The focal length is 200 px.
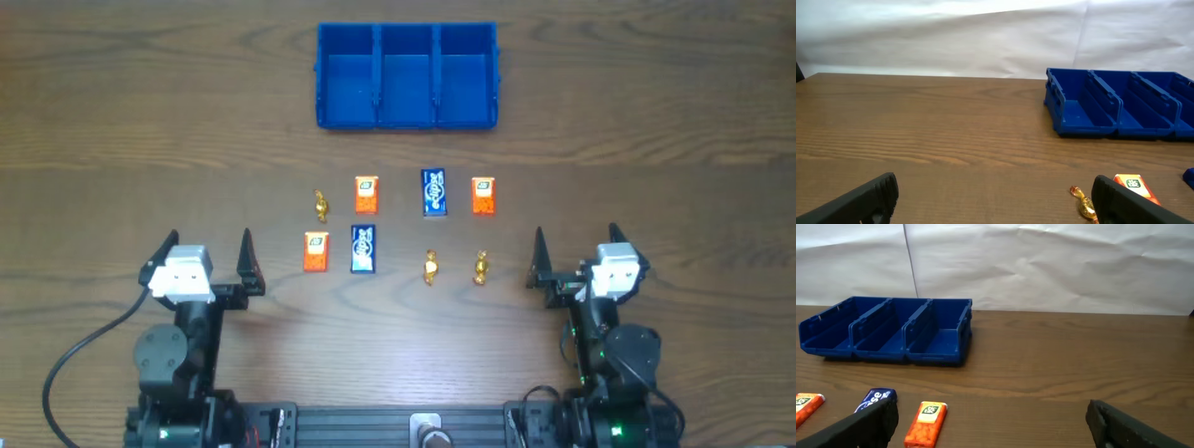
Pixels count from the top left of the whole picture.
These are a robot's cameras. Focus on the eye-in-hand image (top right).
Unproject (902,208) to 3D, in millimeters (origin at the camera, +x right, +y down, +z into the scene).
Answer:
(-113, 123, 257)

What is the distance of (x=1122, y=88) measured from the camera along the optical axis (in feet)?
1.51

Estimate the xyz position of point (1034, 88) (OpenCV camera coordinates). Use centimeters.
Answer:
(11.9, -6.6, 55.4)

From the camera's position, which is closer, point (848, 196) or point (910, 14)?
point (848, 196)

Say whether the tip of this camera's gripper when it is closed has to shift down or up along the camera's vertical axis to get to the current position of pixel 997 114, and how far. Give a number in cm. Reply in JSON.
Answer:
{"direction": "up", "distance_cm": 3.2}

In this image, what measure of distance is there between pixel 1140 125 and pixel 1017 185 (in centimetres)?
30.2

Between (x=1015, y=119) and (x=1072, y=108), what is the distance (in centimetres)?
14.4

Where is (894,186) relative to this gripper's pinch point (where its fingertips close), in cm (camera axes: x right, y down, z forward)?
(-4.8, 0.1, 0.2)

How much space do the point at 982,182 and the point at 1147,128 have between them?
0.996ft

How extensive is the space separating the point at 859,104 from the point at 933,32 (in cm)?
25.9

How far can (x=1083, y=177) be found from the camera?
303 mm

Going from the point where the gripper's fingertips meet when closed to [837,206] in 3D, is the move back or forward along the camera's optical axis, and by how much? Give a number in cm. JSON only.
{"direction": "back", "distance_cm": 2.9}

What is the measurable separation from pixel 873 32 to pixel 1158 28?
2.443 feet

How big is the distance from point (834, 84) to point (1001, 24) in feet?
1.59

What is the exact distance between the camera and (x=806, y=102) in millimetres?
472

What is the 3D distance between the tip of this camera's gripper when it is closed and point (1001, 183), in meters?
0.21

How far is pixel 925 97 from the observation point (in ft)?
1.66

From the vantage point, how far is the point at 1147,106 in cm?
39.2

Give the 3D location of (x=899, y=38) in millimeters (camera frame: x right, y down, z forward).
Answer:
(-251, -203, 552)

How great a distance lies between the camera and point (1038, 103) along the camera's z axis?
49.1 centimetres

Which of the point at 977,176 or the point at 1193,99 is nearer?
the point at 977,176

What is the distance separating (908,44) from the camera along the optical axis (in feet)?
1.84

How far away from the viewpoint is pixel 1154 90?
378 millimetres

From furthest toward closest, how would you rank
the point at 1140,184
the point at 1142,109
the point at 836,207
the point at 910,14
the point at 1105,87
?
the point at 910,14 > the point at 1142,109 > the point at 1105,87 > the point at 1140,184 > the point at 836,207

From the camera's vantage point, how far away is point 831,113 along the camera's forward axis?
434 millimetres

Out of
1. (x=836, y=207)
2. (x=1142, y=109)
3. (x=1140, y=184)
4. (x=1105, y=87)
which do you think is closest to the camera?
(x=836, y=207)

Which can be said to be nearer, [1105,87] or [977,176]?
[977,176]
